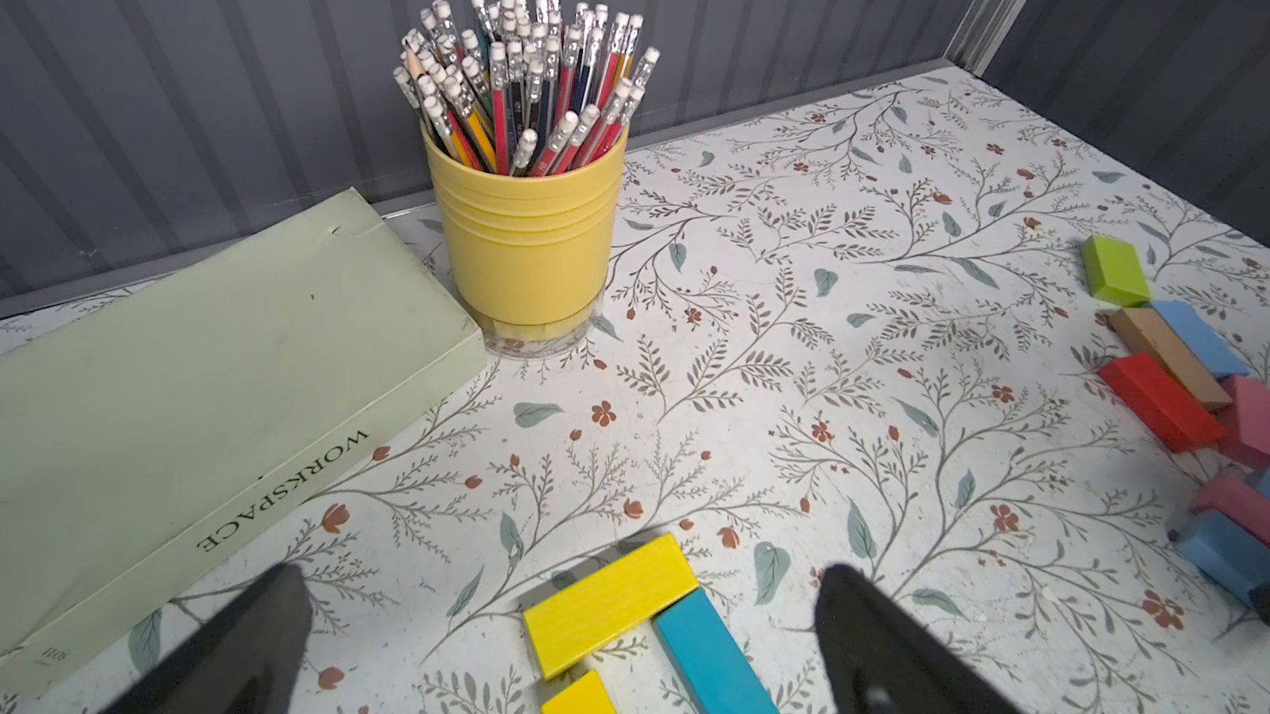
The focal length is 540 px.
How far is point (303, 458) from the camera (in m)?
0.298
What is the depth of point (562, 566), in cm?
29.8
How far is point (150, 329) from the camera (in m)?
0.339
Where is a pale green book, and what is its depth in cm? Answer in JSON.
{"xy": [138, 438], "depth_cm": 29.6}
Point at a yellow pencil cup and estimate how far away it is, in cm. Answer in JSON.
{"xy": [525, 229], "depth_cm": 28.4}
